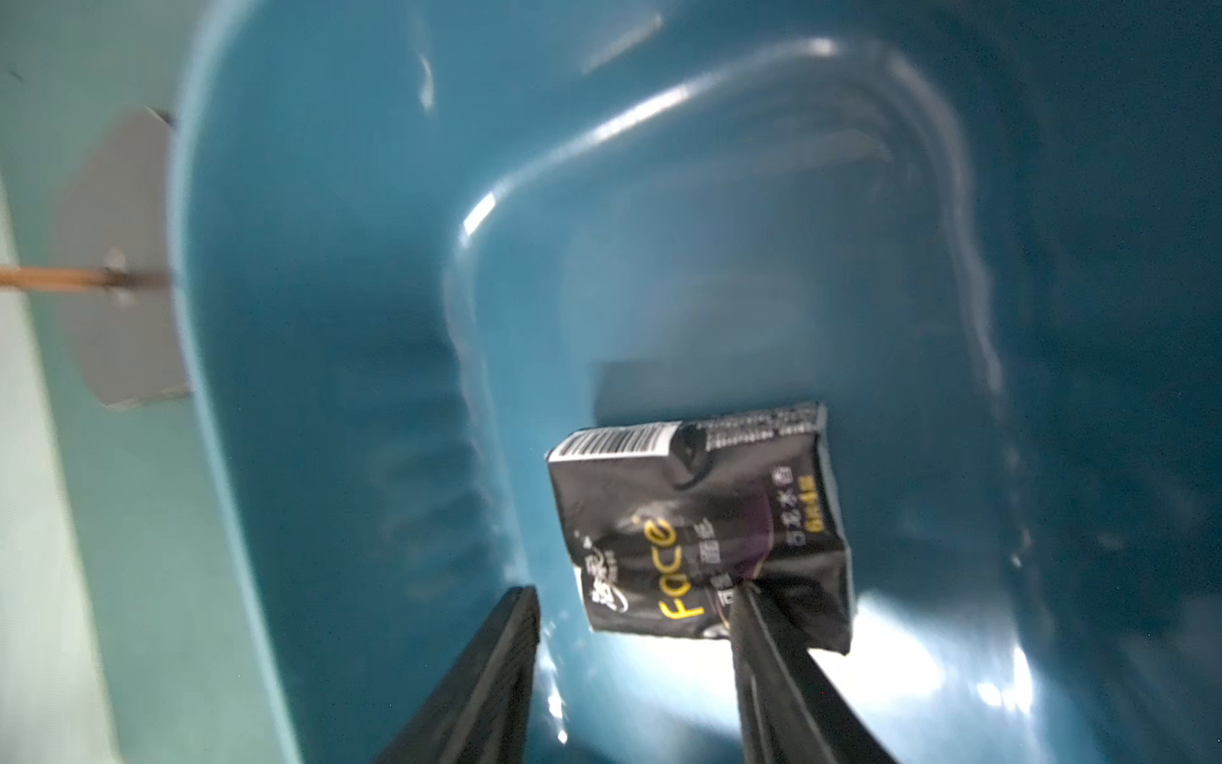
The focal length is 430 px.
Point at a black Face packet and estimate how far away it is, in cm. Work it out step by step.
Position in the image: (702, 505)
Edges: (571, 558), (842, 526)
Size in the image = sqrt((842 - 571)^2 + (558 - 526)^2) = 273 px
Actual size ≈ 5.8 cm
Depth = focal length * actual size / size in the image = 430 * 5.8 / 273 = 9.1 cm
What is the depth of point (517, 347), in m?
0.137
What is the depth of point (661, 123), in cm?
10.6
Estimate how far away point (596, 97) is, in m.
0.108
